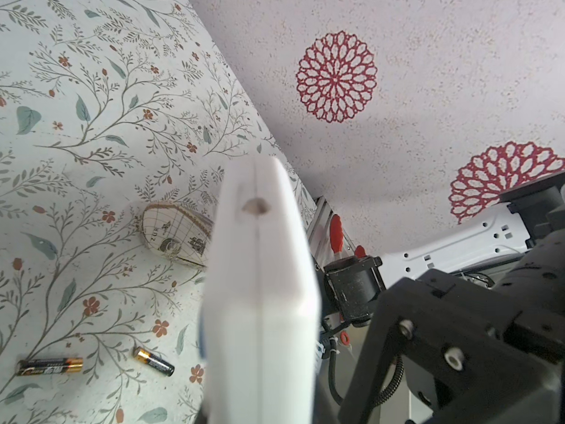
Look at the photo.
- Can you measure the spot at pixel 13,238 to the spot at pixel 429,205? I need it in cm. Use a full sentence.
- A string stretched from the spot at pixel 13,238 to the spot at pixel 429,205 would measure 72.9 cm.
- What distance is the spot at pixel 150,332 from the camera at? I need it in cm. Use a full sentence.
- From the lens, the spot at pixel 150,332 is about 31.1 cm away.
- Along the viewing direction, how far away is the spot at pixel 18,190? I need it in cm. Use a full sentence.
- The spot at pixel 18,190 is at a depth of 26.2 cm.
- Distance of the spot at pixel 185,2 from the lens? I need it in cm. Use a full sentence.
- The spot at pixel 185,2 lies at roughly 61.6 cm from the camera.
- The spot at pixel 13,238 and the spot at pixel 429,205: which is further from the camera? Use a full sentence.
- Of the spot at pixel 13,238 and the spot at pixel 429,205, the camera is farther from the spot at pixel 429,205.
- How far is the spot at pixel 185,2 located from the spot at pixel 18,190? I need it in cm. Use a full sentence.
- The real-world distance between the spot at pixel 185,2 and the spot at pixel 18,190 is approximately 52.2 cm.
- Quick one: depth of the spot at pixel 492,112? I need it in cm. Use a full sentence.
- Relative to the camera, the spot at pixel 492,112 sits at a depth of 59.8 cm.
